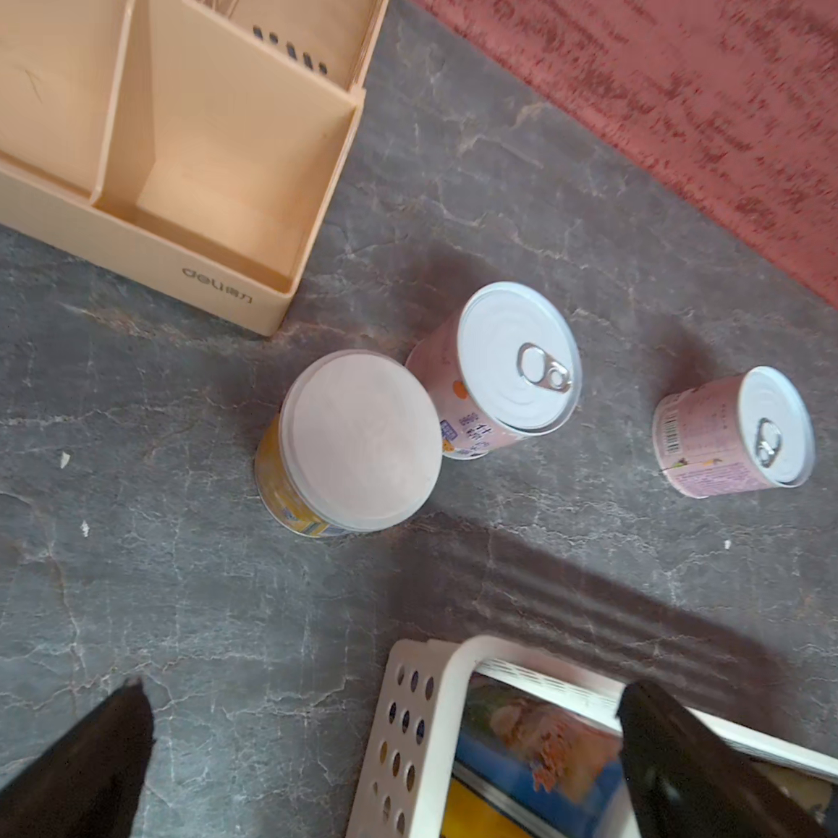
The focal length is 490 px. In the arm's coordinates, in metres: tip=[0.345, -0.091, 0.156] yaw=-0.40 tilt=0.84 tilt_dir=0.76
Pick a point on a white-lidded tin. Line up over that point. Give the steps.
White-lidded tin: at (498, 366)
Going straight down, the gripper lands at: (255, 634)
Error right in the picture ~ 0.098 m
Error up in the picture ~ 0.117 m
Picture right, in the arm's axes = (cos(yaw), sin(yaw)) = (cos(-0.40), sin(-0.40)) = (0.921, -0.389)
Picture up, in the arm's axes = (-sin(yaw), cos(yaw)) = (0.389, 0.921)
Move = error right * picture right + error up * picture up = 0.098 * (0.921, -0.389) + 0.117 * (0.389, 0.921) = (0.136, 0.070) m
Goal = tip + move = (0.345, -0.091) + (0.136, 0.070) = (0.481, -0.021) m
Length of the move = sqrt(0.136**2 + 0.070**2) = 0.153 m
Already lined up (within 0.02 m)? 0.153 >= 0.02, so no
